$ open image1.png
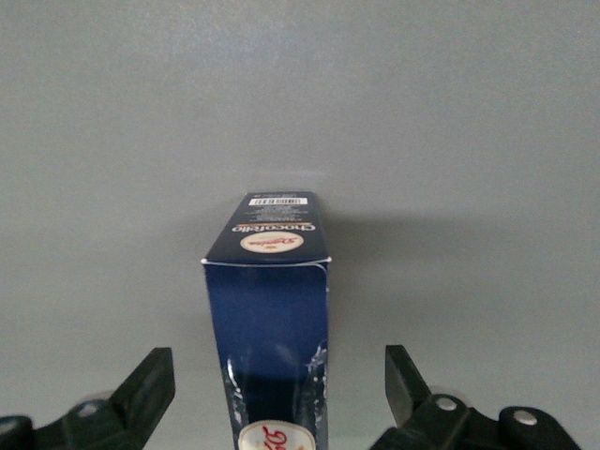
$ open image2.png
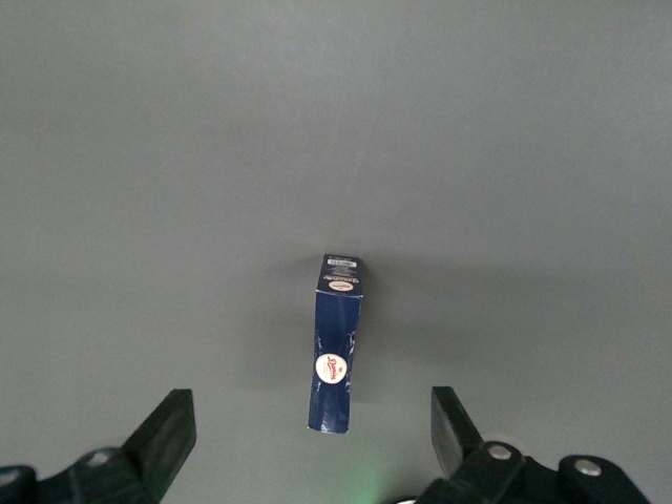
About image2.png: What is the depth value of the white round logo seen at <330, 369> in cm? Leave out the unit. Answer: 36.9
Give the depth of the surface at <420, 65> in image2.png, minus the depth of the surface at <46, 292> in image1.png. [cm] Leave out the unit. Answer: 15.1
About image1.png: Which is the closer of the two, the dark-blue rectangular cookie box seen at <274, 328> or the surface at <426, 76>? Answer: dark-blue rectangular cookie box seen at <274, 328>
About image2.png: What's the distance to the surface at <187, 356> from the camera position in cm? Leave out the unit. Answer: 51.9
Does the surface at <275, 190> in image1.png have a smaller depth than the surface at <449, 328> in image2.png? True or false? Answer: true
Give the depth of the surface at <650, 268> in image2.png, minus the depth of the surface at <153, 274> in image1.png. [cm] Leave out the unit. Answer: 22.2
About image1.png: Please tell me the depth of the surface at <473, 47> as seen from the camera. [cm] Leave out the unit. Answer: 20.5
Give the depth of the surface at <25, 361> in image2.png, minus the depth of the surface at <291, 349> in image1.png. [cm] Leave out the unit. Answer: 39.1
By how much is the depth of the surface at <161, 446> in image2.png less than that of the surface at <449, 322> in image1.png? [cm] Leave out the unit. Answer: 13.4
